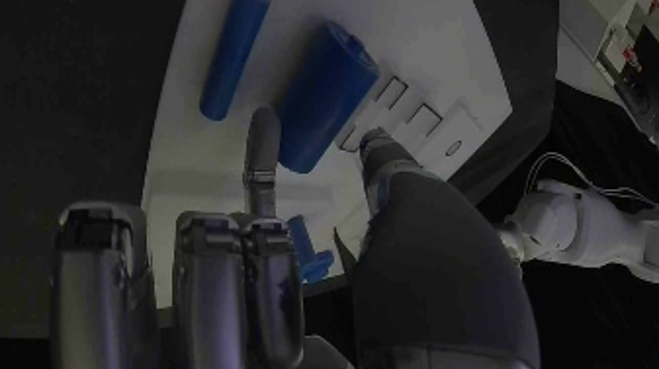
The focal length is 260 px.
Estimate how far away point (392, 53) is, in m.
0.15
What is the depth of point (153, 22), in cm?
9.4
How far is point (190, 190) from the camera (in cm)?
16.4
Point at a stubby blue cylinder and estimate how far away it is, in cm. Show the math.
Pixel: (337, 71)
Edges: (292, 82), (347, 119)
Span in the image = √((347 − 292)² + (119 − 82)²) = 66 px
Physical span ≈ 3.1 cm
Distance from the camera = focal length × physical span ÷ span in the image = 260 × 3.1 ÷ 66 = 12.2 cm
